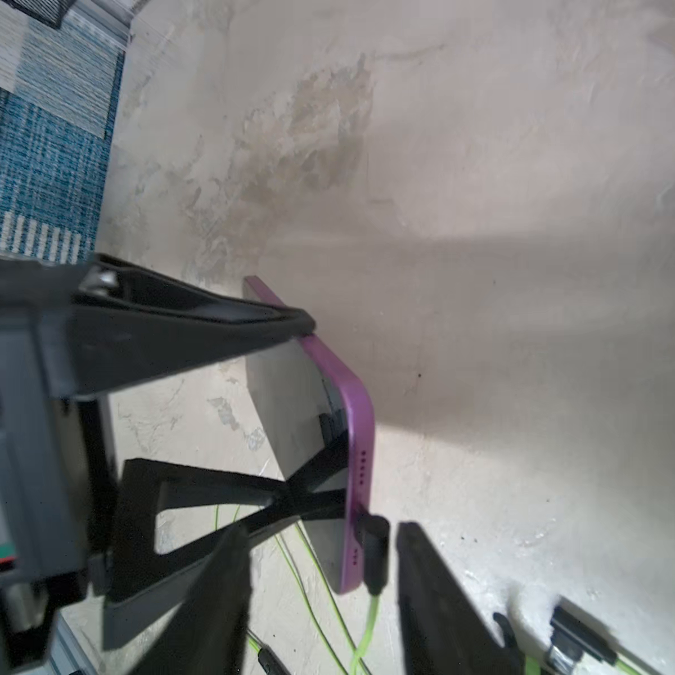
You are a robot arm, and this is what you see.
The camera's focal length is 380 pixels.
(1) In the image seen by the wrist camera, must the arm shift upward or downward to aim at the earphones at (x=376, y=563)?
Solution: Down
